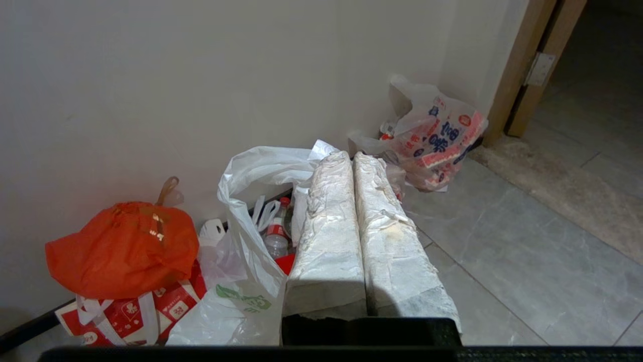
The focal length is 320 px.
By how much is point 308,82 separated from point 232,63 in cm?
20.3

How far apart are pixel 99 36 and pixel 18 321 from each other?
678 millimetres

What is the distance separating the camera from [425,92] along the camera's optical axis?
0.982 metres

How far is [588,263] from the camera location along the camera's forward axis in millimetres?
828

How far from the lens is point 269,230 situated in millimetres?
886

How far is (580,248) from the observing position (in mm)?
860

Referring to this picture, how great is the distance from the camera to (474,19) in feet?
2.991

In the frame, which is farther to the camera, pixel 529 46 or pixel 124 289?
pixel 529 46

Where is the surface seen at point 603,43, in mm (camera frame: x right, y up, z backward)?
(1500, 747, -1711)

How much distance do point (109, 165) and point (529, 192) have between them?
3.724 ft

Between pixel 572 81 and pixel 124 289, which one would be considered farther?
pixel 572 81

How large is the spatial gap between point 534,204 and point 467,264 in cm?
32.5

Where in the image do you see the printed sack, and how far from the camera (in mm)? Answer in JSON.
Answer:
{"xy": [437, 146], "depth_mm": 944}

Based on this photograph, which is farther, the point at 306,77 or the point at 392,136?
the point at 392,136

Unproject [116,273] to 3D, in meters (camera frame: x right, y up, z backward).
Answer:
(-0.358, -0.155, -0.561)

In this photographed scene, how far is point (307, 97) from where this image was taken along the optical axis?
838 millimetres

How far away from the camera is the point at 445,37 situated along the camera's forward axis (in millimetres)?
1001

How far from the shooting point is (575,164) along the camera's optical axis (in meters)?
1.085
